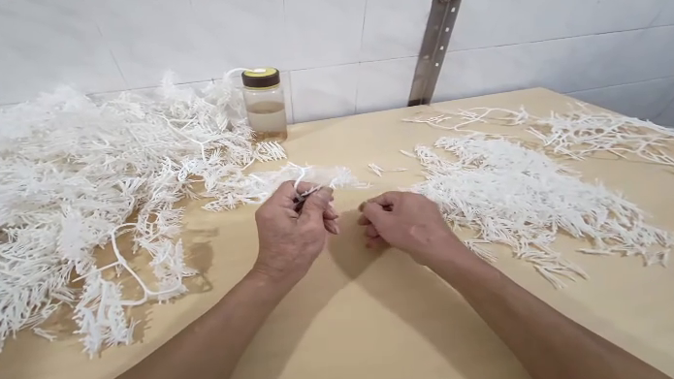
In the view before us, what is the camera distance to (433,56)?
2.066 feet

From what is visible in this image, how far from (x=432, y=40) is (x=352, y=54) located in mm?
170

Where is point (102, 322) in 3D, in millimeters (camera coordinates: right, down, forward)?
(-236, 177, 312)

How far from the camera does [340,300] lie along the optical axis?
37.3 cm

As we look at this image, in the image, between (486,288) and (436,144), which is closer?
(486,288)

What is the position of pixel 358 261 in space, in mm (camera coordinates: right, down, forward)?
(22, 110, 408)

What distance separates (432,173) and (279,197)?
11.64 inches

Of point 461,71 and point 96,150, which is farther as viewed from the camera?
point 461,71

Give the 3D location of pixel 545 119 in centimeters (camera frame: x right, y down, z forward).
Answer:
(40.5, -19.0, 66.7)

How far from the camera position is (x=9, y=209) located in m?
0.29

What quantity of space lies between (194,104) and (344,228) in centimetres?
36.2

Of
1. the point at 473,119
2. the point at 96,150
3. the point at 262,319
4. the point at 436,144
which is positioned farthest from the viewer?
the point at 473,119

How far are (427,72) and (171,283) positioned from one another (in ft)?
2.24

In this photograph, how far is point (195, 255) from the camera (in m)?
0.39

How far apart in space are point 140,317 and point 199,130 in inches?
14.38

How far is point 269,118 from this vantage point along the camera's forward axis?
0.54 m

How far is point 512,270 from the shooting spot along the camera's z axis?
423 millimetres

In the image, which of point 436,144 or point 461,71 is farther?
point 461,71

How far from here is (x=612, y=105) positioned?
102.6 cm

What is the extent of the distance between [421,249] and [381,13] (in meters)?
0.52

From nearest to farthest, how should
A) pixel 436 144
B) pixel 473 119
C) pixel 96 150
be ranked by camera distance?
1. pixel 96 150
2. pixel 436 144
3. pixel 473 119

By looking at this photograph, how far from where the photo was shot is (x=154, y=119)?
17.77 inches

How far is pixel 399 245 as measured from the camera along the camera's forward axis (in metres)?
0.36
